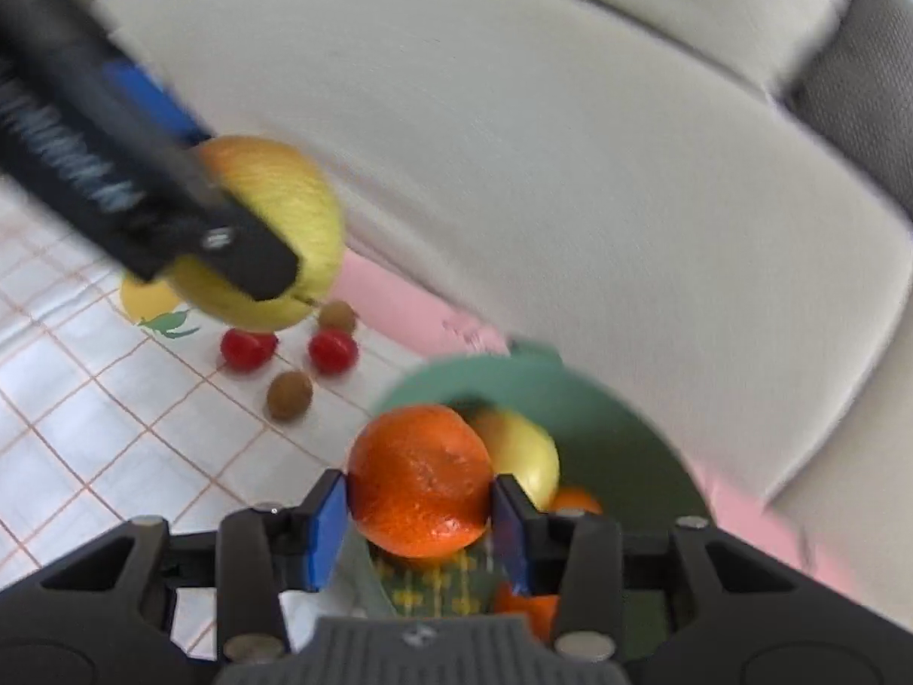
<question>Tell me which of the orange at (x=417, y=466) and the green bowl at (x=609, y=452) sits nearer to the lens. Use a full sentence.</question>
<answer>Measured from the camera, the closer of the orange at (x=417, y=466) and the green bowl at (x=609, y=452) is the orange.</answer>
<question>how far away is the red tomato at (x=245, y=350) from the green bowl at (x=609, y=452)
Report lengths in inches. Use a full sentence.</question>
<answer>In the real scene, the green bowl at (x=609, y=452) and the red tomato at (x=245, y=350) are separated by 8.6 in, point to point.</answer>
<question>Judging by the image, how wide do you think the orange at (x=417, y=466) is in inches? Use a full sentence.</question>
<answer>The true width of the orange at (x=417, y=466) is 1.4 in.</answer>
